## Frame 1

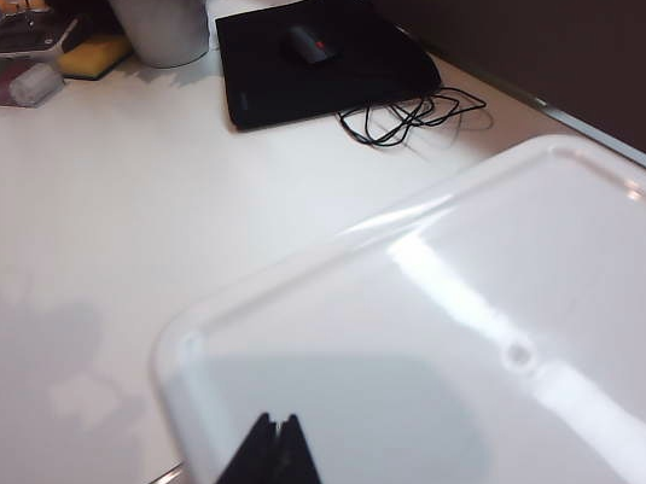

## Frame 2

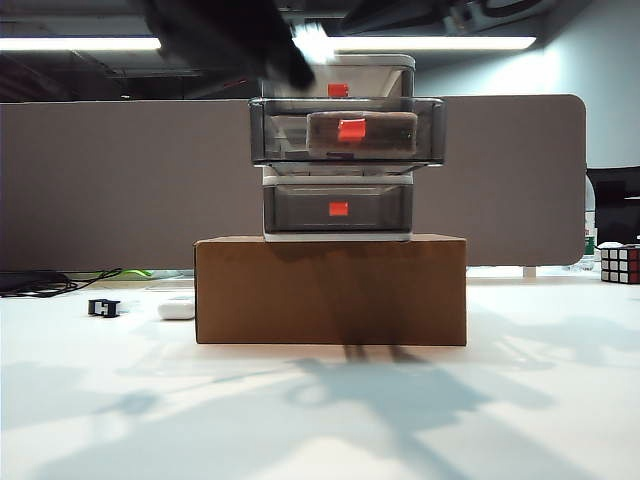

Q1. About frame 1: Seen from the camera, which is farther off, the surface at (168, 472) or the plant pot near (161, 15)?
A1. the plant pot near (161, 15)

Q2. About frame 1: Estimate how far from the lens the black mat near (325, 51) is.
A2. ~30.0 in

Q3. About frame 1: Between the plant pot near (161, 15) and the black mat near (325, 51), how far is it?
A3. ~9.9 in

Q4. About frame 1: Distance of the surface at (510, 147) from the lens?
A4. ~24.1 in

